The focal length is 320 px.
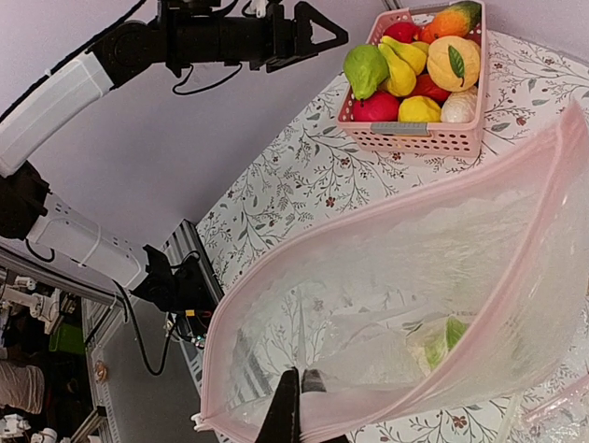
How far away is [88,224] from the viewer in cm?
38.9

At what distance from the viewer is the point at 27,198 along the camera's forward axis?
29.7 cm

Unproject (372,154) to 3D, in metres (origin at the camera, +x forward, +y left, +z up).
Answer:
(0.491, -0.125, 0.106)

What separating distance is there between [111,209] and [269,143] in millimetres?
390

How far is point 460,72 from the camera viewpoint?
33.1cm

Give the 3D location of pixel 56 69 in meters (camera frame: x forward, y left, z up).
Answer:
(0.247, 0.255, 0.161)

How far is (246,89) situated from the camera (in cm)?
62.0

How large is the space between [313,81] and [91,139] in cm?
49.2

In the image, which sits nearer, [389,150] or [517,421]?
[517,421]

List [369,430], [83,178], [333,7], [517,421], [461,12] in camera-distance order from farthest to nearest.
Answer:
1. [333,7]
2. [83,178]
3. [461,12]
4. [369,430]
5. [517,421]

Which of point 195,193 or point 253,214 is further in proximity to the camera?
point 195,193

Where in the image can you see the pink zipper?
(388, 205)

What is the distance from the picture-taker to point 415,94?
0.410 metres

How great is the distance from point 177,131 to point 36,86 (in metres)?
0.360

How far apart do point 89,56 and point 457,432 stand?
55.4 centimetres

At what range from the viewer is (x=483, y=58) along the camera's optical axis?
338 millimetres

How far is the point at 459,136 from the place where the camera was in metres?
0.354

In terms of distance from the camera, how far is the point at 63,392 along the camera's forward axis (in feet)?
7.026
